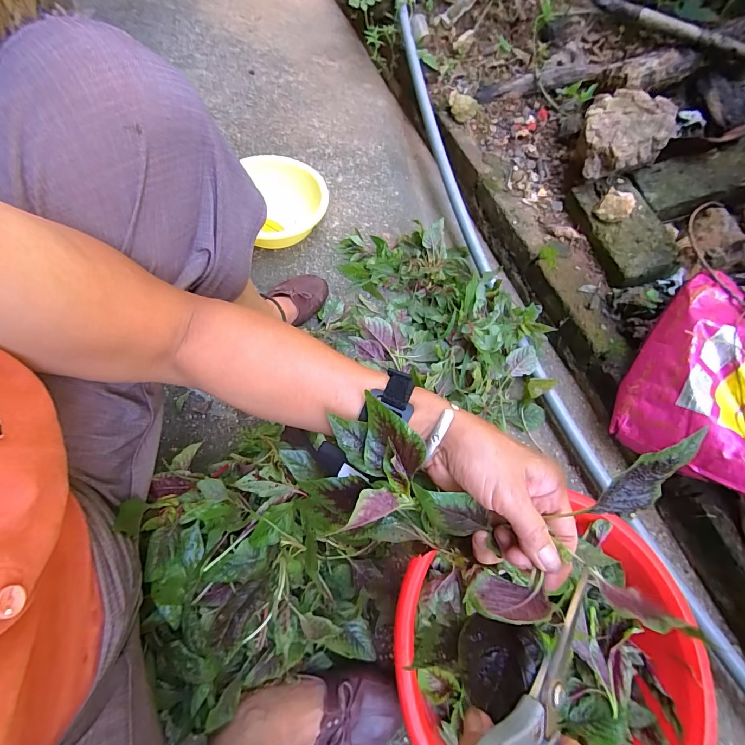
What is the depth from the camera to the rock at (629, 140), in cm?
72.9
